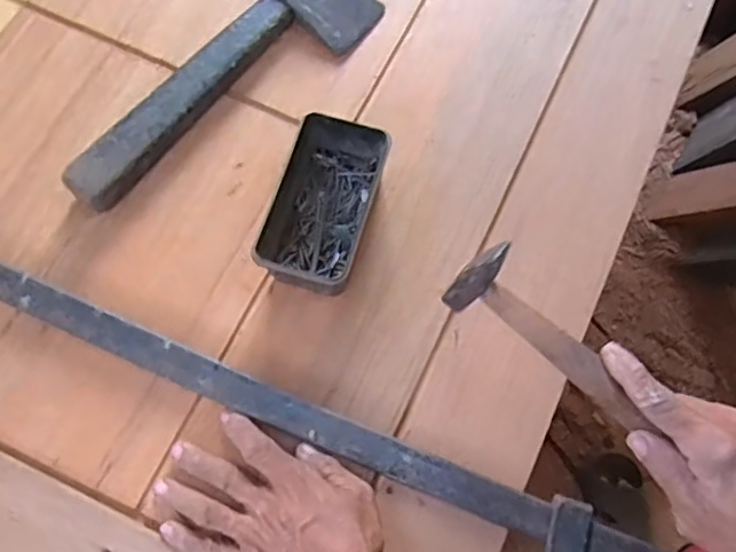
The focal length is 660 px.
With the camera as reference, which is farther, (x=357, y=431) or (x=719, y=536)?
(x=357, y=431)

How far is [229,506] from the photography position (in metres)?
0.502

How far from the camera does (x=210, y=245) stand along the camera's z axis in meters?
0.593

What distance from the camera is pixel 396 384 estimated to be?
552 mm

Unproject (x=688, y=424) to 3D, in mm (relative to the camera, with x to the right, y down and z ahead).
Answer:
(198, 91, 397)

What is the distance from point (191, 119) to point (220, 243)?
0.382 ft

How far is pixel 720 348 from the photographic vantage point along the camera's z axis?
1207 mm

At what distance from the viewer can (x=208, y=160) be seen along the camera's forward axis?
0.619m

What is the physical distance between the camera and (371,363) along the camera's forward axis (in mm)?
559

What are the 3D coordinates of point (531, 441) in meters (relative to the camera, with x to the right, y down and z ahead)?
(0.133, 0.134, 0.529)

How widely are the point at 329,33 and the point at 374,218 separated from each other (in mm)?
193

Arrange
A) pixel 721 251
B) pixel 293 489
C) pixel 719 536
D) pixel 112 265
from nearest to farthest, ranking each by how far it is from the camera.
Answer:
pixel 719 536, pixel 293 489, pixel 112 265, pixel 721 251

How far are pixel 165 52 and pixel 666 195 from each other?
3.226 ft

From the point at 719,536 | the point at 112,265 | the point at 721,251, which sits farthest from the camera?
the point at 721,251

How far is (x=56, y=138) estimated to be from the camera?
0.632 m

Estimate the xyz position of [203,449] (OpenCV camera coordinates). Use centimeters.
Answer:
(-13.1, 13.8, 53.8)

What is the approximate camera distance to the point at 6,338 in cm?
56.9

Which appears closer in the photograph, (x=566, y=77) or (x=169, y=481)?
(x=169, y=481)

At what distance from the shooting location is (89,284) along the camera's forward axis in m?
0.565

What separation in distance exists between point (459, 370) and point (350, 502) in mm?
137

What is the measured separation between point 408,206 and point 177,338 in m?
0.226

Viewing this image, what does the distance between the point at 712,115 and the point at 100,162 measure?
1138 millimetres

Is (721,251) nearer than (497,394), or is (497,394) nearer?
(497,394)
